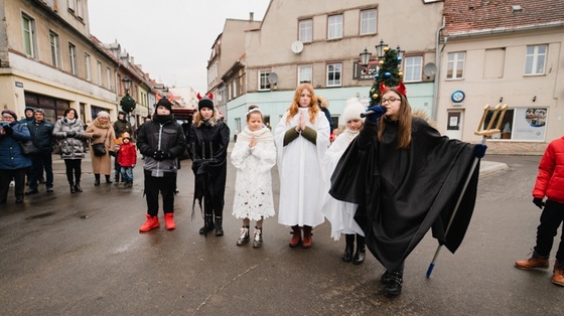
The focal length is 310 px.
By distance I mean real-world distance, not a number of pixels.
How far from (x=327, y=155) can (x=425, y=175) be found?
1.29 m

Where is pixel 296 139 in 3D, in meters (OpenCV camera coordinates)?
(0.18, -0.25, 4.31)

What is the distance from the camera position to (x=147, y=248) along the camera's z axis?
160 inches

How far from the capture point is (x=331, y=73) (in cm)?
2363

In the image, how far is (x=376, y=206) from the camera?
3.32m

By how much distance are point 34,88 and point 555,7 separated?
28760mm

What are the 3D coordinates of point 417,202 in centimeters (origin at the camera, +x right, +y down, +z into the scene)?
(129, 44, 316)

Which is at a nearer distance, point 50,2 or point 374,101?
point 374,101

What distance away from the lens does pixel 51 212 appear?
568cm

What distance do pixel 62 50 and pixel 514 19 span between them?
86.2 ft

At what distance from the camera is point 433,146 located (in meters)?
3.28

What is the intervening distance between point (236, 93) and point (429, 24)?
1629cm

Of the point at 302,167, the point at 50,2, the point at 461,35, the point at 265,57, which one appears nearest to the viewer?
the point at 302,167

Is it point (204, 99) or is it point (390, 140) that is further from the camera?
point (204, 99)

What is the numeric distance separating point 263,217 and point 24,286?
2.81 metres

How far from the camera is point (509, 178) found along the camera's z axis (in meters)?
10.8

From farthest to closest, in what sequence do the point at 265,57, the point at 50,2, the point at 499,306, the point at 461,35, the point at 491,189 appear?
the point at 265,57, the point at 461,35, the point at 50,2, the point at 491,189, the point at 499,306

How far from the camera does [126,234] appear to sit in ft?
15.0

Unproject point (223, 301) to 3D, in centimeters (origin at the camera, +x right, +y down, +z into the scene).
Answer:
(-56, 134, 282)

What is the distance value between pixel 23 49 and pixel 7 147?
32.5ft

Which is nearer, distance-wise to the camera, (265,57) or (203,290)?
(203,290)

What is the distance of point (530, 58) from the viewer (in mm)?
20211

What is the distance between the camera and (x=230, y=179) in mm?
9937
